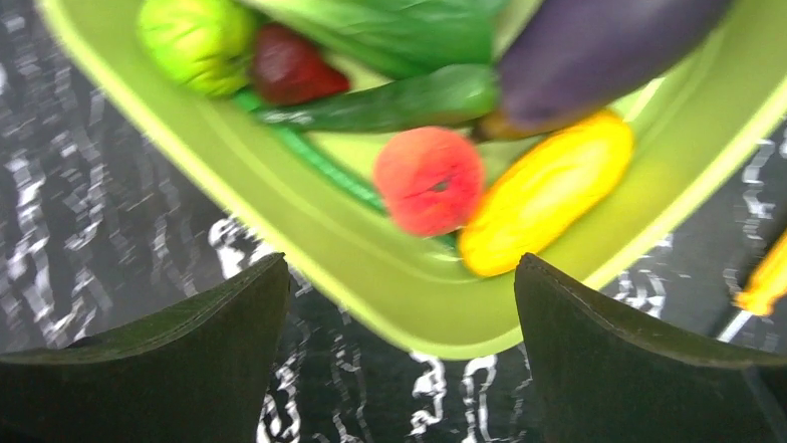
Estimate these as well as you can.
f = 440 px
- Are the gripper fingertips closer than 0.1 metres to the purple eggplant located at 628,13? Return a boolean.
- False
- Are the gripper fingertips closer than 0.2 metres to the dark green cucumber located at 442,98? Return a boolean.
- True
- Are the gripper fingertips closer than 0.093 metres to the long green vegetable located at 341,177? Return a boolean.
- False
